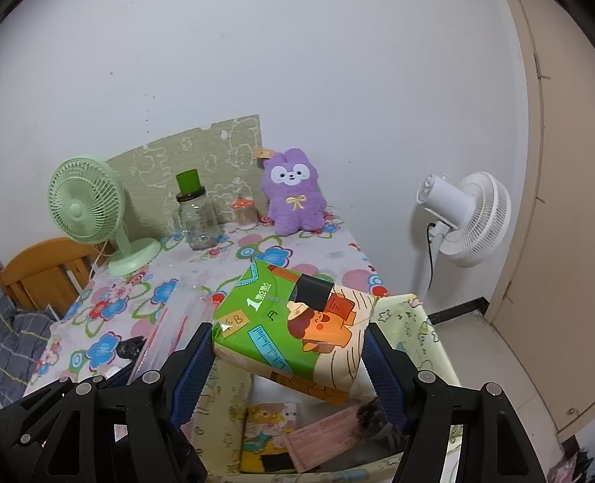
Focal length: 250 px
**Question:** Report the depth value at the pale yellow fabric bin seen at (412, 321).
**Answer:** approx. 210 millimetres

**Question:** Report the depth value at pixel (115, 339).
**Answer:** approx. 329 millimetres

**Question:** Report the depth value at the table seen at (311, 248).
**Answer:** approx. 507 millimetres

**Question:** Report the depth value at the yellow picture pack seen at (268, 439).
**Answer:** approx. 168 millimetres

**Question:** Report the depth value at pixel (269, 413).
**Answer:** approx. 192 millimetres

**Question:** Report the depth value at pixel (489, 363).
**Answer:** approx. 820 millimetres

